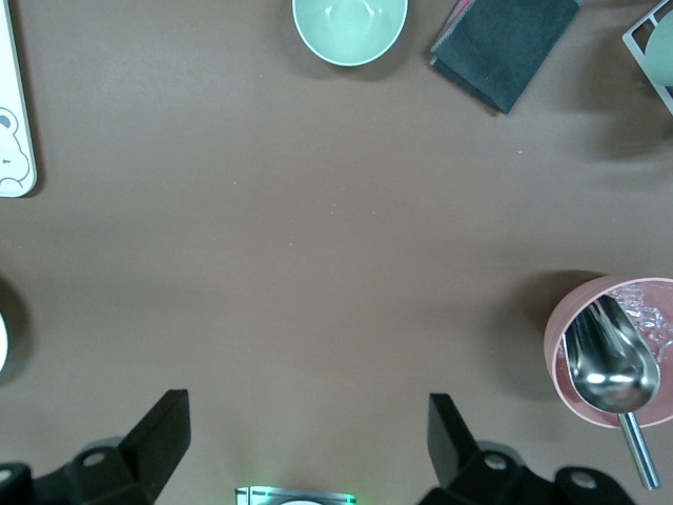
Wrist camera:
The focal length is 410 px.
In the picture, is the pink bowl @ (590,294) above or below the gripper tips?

The pink bowl @ (590,294) appears above the gripper tips in the picture.

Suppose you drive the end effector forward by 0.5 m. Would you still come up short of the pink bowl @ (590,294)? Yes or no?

No.

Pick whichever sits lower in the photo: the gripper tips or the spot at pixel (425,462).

The spot at pixel (425,462) is lower in the photo.

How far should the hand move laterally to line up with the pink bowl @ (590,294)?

About 11.8 in to the right, I think.

